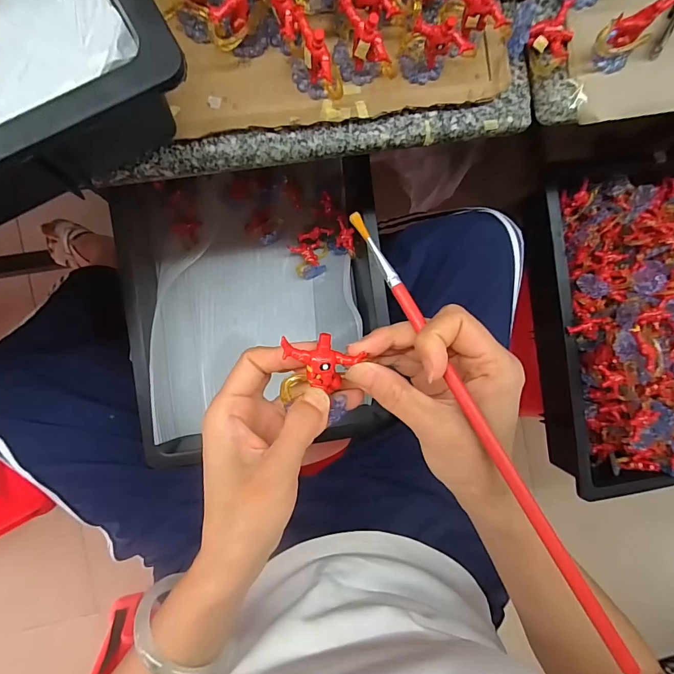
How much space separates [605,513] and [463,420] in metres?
1.444

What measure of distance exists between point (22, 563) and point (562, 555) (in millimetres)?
1902

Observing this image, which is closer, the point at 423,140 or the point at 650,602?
the point at 423,140

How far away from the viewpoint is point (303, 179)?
1.833 feet

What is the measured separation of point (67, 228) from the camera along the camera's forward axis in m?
0.816

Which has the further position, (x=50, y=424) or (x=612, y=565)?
(x=612, y=565)

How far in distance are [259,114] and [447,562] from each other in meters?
0.418

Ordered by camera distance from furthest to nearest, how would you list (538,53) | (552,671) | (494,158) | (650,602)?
1. (650,602)
2. (494,158)
3. (538,53)
4. (552,671)

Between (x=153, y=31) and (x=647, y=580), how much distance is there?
1839 millimetres

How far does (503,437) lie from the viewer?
8.46 inches

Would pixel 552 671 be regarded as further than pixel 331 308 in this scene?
No

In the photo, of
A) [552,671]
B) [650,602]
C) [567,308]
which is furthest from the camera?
[650,602]

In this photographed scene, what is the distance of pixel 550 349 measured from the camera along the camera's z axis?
574mm

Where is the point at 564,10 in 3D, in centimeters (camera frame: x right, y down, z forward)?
(18.9, -27.3, 34.1)

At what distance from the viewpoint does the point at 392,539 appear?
0.360 meters

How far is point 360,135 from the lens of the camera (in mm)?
331

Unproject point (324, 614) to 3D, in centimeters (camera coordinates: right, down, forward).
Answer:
(-1.0, 20.4, 28.4)

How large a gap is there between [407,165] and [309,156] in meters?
0.822

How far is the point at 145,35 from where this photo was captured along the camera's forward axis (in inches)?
8.21

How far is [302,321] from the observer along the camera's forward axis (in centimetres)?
54.3

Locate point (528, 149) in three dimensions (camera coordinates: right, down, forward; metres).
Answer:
(0.508, -0.499, 1.075)

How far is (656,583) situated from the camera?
51.86 inches

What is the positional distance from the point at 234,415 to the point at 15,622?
1868 millimetres
